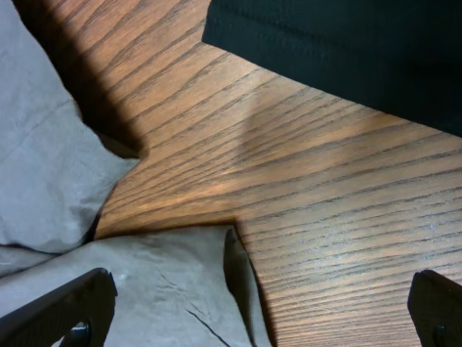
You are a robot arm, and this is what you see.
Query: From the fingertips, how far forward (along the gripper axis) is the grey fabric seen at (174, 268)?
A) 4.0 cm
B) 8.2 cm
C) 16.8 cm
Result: B
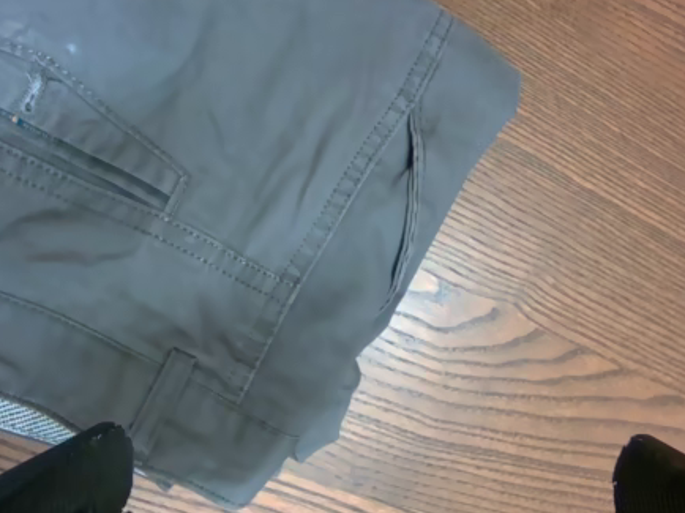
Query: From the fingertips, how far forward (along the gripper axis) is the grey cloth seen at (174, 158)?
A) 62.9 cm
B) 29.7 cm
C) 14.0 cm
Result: C
